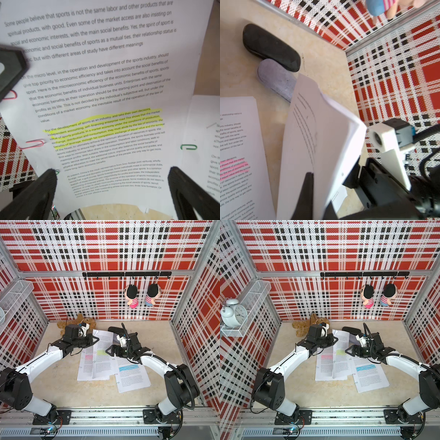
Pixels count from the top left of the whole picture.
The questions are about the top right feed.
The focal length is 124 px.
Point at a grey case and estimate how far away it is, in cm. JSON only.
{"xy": [276, 82], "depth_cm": 28.8}
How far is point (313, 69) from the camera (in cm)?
46.5
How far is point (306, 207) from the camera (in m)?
0.063
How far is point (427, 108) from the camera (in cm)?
55.2
